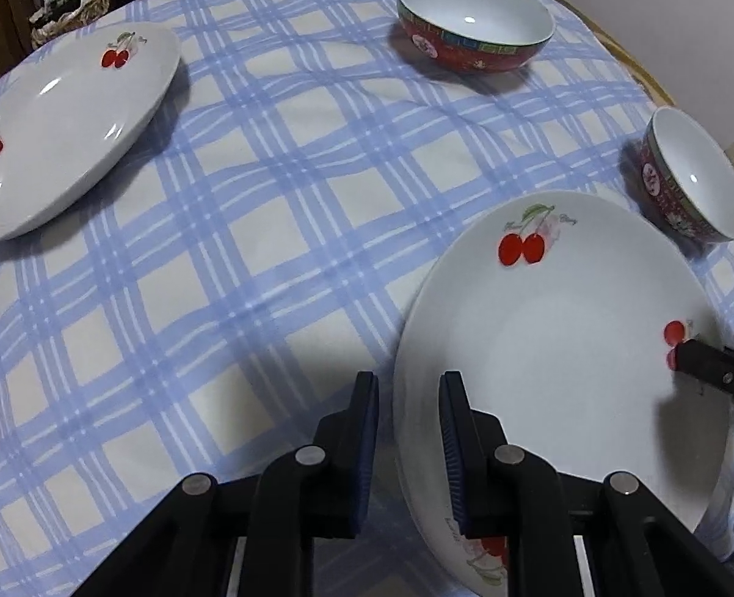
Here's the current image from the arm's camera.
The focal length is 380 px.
**Work out how far the point at [102, 190] is from the camera's viewpoint. (Unit: millimetres)**
155

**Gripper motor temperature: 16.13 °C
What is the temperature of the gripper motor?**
16.13 °C

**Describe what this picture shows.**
A black gripper is held over a table with a blue and white checked cloth, on which there are white dishes decorated with cherries and patterned bowls.

**In this image, which is closer: the point at [438, 65] or the cherry plate at [562, 335]?**
cherry plate at [562, 335]

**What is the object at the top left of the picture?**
A white plate with cherries

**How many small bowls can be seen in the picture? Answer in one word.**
Two

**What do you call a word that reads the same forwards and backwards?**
A word that reads the same in both directions is called a palindrome.

